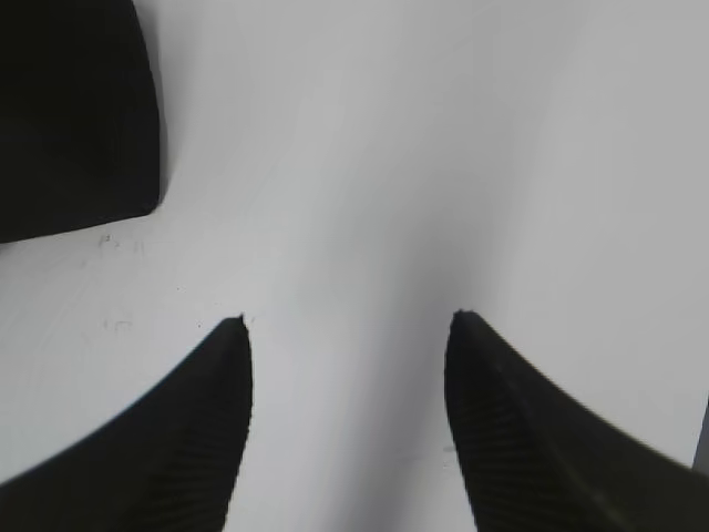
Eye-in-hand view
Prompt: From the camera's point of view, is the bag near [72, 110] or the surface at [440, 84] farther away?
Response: The surface at [440, 84]

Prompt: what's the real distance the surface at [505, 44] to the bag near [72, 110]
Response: 28.9 cm

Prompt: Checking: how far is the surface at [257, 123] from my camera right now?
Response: 39.0 cm

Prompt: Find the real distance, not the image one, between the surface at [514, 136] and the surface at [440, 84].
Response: 6.6 cm

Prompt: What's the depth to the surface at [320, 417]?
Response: 39.3 cm

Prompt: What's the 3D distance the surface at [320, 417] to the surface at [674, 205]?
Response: 30.1 cm

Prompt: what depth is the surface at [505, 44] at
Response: 39.6 cm

